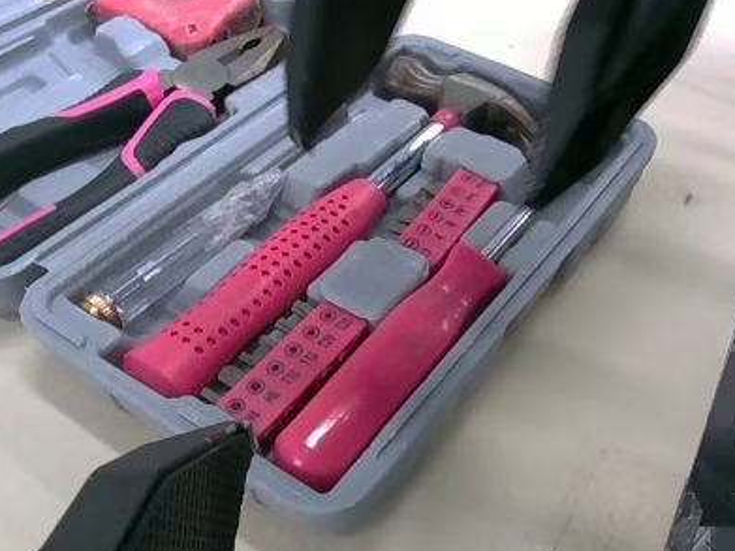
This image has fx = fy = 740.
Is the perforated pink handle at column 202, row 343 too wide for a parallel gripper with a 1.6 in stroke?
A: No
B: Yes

A

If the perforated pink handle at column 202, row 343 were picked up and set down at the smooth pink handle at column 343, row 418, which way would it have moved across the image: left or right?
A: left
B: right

B

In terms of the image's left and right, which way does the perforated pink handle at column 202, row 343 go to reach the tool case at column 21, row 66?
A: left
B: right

A

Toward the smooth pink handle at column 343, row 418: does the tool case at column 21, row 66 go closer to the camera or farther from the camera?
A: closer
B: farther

A

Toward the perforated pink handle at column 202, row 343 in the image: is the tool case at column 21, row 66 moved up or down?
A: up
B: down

B

